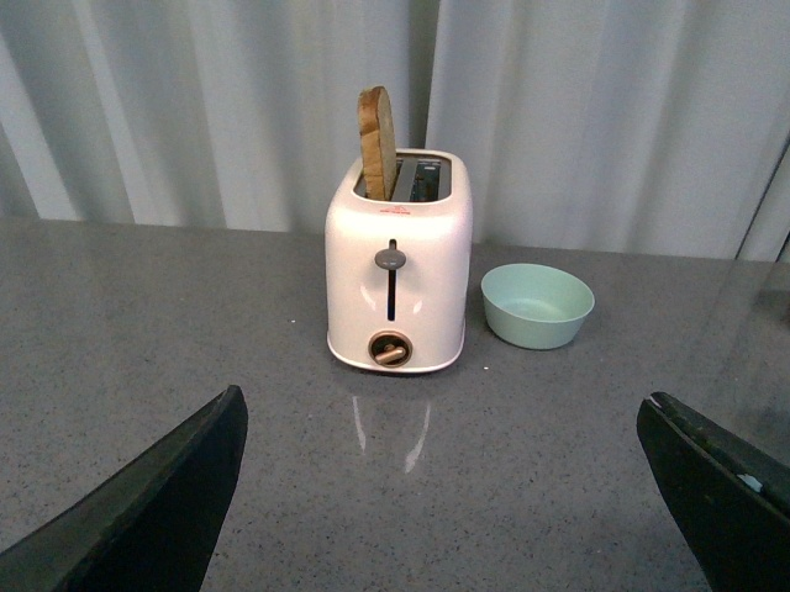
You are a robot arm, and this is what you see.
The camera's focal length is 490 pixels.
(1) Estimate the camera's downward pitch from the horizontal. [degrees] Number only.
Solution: 30
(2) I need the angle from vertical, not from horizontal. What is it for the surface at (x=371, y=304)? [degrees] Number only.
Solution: 0
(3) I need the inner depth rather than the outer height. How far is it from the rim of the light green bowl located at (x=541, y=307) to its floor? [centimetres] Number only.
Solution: 4.3
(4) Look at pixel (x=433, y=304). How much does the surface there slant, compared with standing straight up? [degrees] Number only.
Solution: 2
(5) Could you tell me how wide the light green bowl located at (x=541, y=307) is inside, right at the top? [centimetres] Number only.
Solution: 12.1
